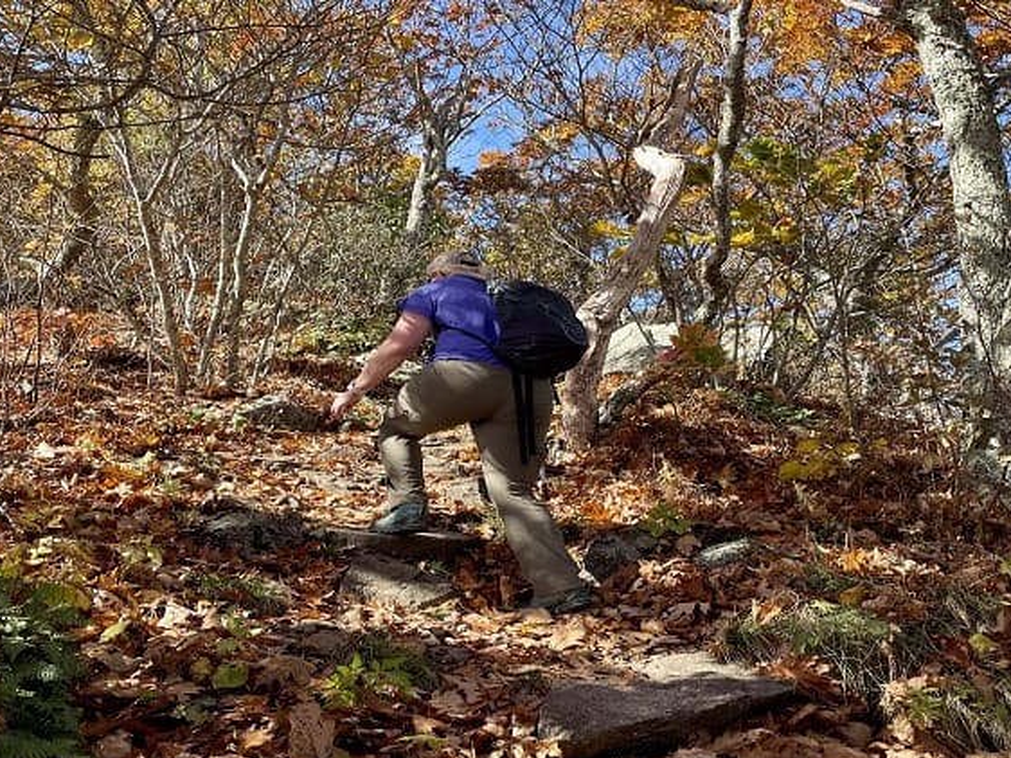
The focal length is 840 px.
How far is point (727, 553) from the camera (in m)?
5.074
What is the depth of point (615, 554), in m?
5.172
